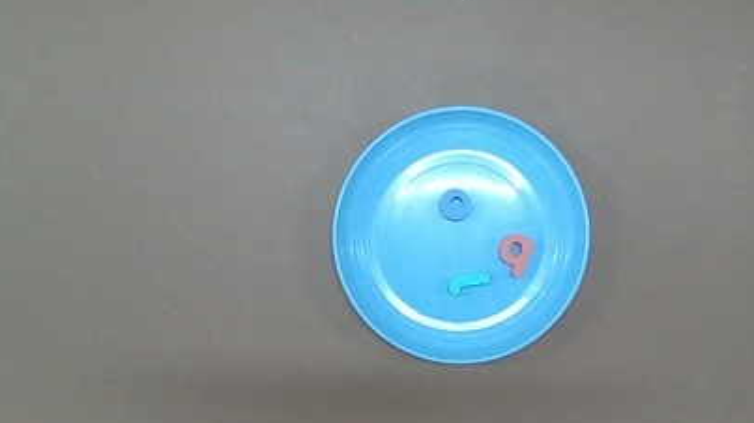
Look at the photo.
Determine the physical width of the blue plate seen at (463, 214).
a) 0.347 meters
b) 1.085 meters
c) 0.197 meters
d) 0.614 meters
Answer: c
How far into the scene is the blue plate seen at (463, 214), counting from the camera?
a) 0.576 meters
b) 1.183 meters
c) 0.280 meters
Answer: a
